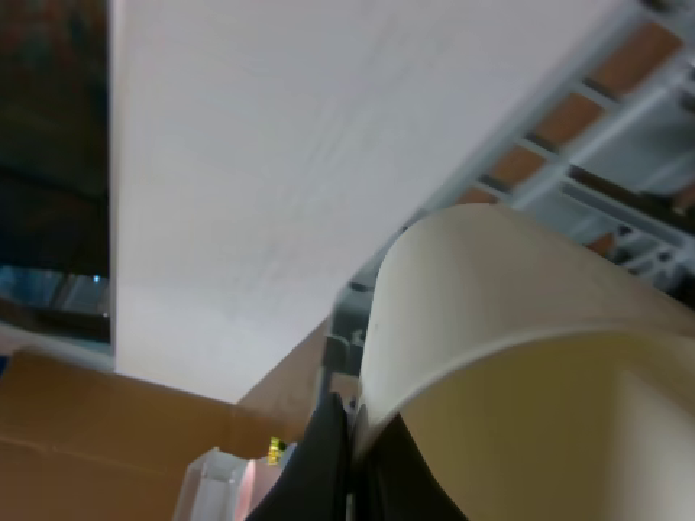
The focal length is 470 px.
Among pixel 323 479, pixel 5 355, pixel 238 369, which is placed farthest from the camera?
pixel 5 355

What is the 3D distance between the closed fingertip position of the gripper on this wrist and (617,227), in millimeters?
236

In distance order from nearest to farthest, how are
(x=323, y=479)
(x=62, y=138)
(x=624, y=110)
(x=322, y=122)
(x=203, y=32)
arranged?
(x=323, y=479) < (x=624, y=110) < (x=203, y=32) < (x=322, y=122) < (x=62, y=138)

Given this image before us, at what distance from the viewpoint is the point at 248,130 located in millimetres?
483

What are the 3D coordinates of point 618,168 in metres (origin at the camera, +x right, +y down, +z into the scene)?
(0.146, -0.049, 0.251)

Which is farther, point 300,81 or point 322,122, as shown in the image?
point 322,122

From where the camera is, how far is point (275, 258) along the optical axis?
0.676 metres

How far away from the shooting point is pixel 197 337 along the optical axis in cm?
99.1

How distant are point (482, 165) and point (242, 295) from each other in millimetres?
591

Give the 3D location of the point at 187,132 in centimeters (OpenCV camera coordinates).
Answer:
(-17.0, -13.6, 49.8)

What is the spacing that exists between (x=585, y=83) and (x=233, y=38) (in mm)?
293

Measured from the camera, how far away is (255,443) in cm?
98.9

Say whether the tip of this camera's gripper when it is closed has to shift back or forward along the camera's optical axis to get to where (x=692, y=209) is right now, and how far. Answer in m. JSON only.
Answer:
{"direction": "forward", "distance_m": 0.130}

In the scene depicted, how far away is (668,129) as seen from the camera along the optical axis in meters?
0.227

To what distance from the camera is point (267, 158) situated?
511mm

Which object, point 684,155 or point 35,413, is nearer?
point 684,155

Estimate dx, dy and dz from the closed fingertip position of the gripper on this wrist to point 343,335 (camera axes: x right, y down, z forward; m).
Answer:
(-0.003, 0.033, 0.329)

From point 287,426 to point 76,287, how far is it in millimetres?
660

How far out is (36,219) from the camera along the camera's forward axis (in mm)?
1224

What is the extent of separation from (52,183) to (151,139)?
0.980 m

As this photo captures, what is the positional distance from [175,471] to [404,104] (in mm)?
1227

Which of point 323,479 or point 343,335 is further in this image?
point 343,335

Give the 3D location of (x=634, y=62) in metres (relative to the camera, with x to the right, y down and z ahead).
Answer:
(0.129, -0.089, 0.209)

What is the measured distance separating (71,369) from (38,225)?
1.318 feet

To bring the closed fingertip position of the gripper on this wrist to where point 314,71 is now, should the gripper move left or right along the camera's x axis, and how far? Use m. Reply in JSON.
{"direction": "left", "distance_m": 0.028}

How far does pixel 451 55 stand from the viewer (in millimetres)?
378

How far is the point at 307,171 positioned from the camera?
0.518 metres
